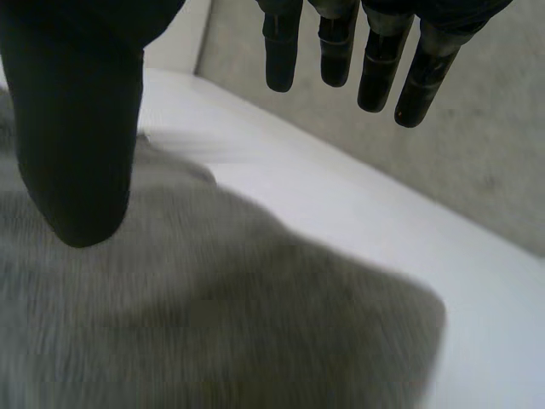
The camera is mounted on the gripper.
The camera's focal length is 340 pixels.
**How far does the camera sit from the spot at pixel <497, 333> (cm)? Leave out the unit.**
36.2

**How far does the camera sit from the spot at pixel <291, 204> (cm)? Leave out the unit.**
41.5

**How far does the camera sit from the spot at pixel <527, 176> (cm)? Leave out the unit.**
52.7

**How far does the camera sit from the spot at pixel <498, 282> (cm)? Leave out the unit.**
44.7

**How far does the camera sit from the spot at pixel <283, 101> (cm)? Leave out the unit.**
79.3

